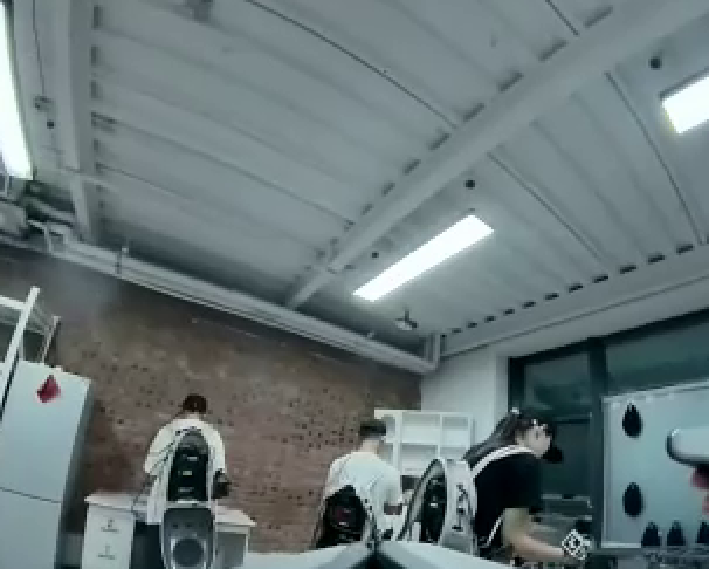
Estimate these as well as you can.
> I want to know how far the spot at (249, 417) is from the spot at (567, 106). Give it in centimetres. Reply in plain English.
From the spot at (249, 417) to the spot at (567, 106) it is 335.3 centimetres.
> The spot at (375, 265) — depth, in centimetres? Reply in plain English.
The spot at (375, 265) is at a depth of 306.7 centimetres.
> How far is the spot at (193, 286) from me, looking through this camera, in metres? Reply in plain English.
The depth of the spot at (193, 286) is 2.977 metres.
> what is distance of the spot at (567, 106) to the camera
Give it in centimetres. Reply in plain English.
From where the picture was taken, the spot at (567, 106) is about 159.0 centimetres away.
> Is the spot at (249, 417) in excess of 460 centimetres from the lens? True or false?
false
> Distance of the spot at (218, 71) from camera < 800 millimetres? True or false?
false
